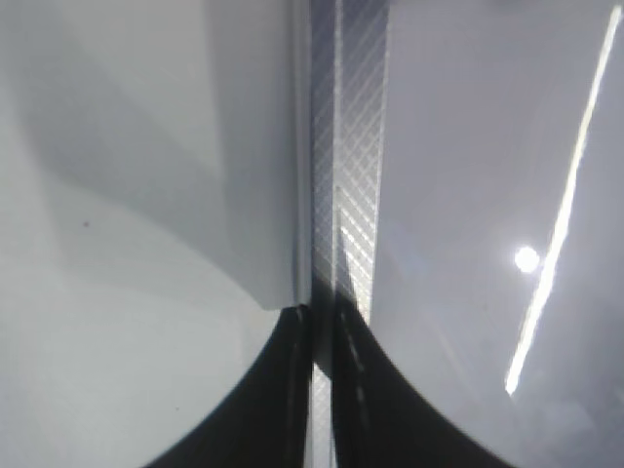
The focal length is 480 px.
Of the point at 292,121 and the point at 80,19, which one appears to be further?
the point at 292,121

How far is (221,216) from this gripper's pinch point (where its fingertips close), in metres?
0.051

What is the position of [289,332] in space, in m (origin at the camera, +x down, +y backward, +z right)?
(0.024, -0.100, -0.005)

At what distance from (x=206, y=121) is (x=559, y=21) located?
10.4 centimetres

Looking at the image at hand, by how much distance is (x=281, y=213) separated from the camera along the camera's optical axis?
0.147 metres

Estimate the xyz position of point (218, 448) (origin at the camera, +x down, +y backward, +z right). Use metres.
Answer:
(0.030, -0.064, -0.012)

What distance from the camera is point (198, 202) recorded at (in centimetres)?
13.7

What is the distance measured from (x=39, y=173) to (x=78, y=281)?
0.035 m

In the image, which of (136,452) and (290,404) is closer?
(290,404)

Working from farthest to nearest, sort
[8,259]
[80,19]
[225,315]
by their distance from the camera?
1. [225,315]
2. [8,259]
3. [80,19]

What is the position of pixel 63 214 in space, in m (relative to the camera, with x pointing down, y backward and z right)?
(-0.001, -0.129, -0.066)

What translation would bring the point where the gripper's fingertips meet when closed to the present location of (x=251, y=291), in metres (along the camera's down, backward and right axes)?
(-0.011, -0.038, -0.023)

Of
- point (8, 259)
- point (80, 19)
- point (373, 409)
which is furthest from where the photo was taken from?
point (8, 259)

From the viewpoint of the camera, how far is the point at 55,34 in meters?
0.108

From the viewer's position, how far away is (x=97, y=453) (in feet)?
0.585

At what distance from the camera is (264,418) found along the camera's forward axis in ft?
0.238

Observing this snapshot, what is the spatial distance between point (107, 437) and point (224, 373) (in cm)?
4.8

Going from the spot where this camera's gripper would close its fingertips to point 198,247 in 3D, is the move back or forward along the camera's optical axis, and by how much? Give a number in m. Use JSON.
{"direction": "forward", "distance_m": 0.025}

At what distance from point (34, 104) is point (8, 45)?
14mm

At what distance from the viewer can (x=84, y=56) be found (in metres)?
0.112

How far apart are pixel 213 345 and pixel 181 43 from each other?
9.9 centimetres

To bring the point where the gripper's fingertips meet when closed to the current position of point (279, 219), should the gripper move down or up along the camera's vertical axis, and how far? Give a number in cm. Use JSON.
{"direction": "up", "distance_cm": 3.5}

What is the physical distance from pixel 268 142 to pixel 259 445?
3.43 inches

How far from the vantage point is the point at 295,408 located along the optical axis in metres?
0.075

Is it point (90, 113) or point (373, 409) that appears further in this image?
point (90, 113)

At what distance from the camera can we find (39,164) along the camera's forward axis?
0.122 m

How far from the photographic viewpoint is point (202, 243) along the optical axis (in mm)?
144
